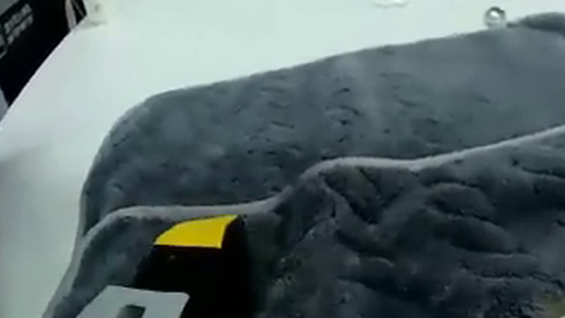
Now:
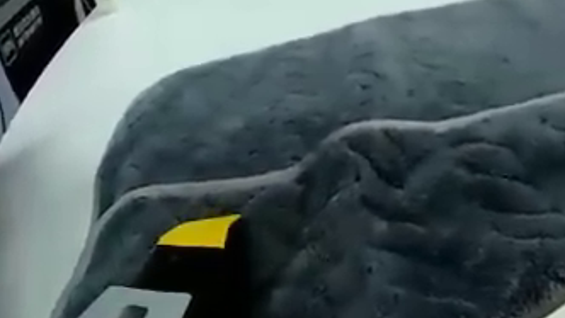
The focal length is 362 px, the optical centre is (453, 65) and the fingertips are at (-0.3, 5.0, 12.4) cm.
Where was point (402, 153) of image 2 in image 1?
[377, 191]
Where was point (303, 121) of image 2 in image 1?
[283, 153]
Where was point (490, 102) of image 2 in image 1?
[465, 142]
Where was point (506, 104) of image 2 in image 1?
[480, 144]
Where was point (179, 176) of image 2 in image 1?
[163, 199]
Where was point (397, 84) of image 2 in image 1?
[374, 122]
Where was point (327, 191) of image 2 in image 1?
[304, 224]
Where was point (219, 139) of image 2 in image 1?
[202, 165]
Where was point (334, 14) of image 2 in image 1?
[319, 40]
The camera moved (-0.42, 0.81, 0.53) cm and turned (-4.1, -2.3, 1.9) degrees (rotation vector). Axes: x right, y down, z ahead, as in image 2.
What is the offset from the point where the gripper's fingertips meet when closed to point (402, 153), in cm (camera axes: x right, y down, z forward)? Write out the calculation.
Same point in image 1: (377, 191)
Lens distortion: too large to triangulate
Depth by eye ≈ 15.6 cm
Right of the camera = (x − centre x) × depth ÷ focal length = (402 − 453) × 15.6 ÷ 362 = -2.2 cm
Down from the camera = (y − centre y) × depth ÷ focal length = (153 − 65) × 15.6 ÷ 362 = 3.8 cm
From the fingertips = (right, down, depth) − fingertips = (-2.2, 3.8, 15.6) − (-0.3, 5.0, 12.4) = (-1.9, -1.2, 3.2) cm
Between the fingers? no
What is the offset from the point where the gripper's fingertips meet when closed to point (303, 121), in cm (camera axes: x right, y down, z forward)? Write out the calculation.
Same point in image 1: (283, 153)
Lens distortion: too large to triangulate
Depth by eye ≈ 17.2 cm
Right of the camera ≈ -7.6 cm
Down from the camera ≈ 2.9 cm
From the fingertips = (right, down, depth) − fingertips = (-7.6, 2.9, 17.2) − (-0.3, 5.0, 12.4) = (-7.3, -2.1, 4.8) cm
Between the fingers? no
